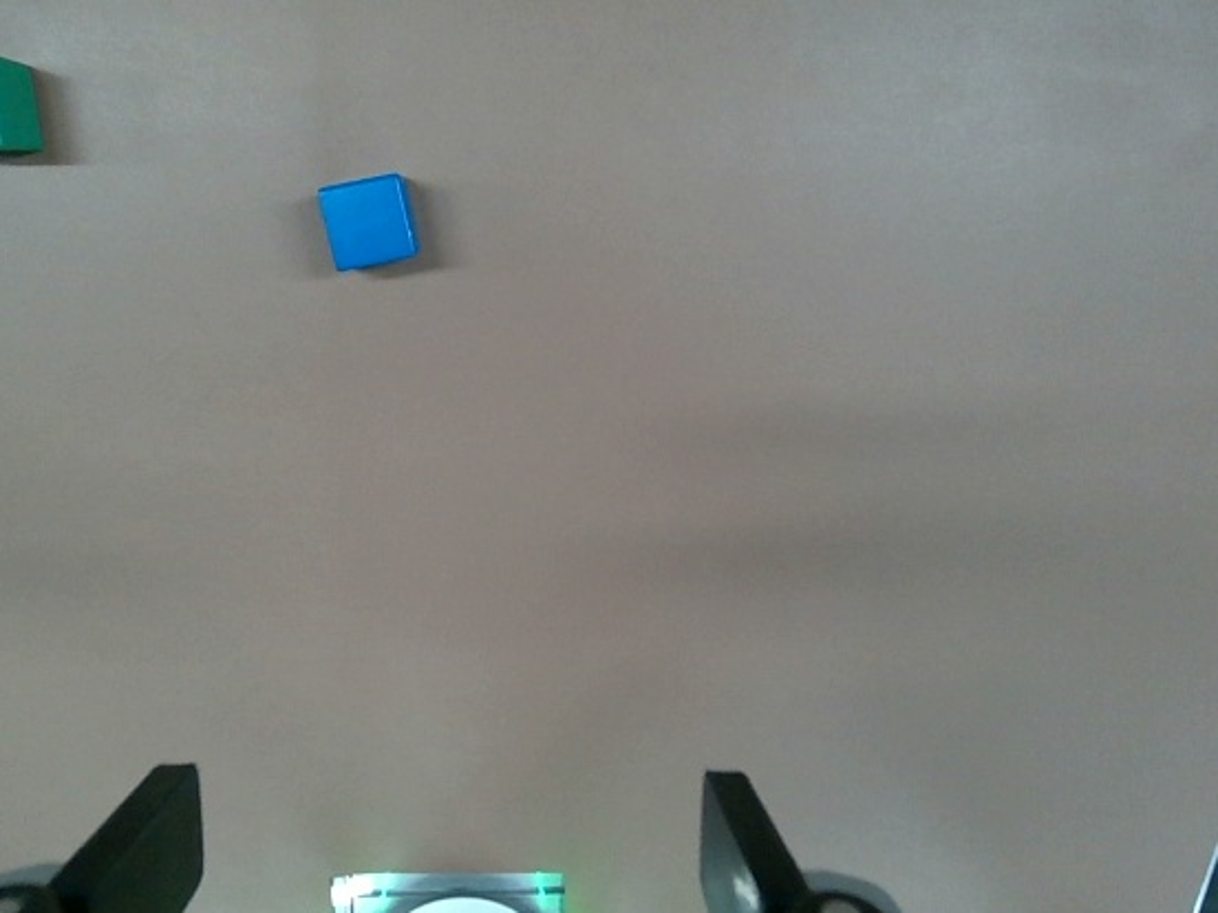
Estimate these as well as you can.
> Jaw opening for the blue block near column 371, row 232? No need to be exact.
around 0.05 meters
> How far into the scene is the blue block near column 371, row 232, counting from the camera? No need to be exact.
around 0.51 meters
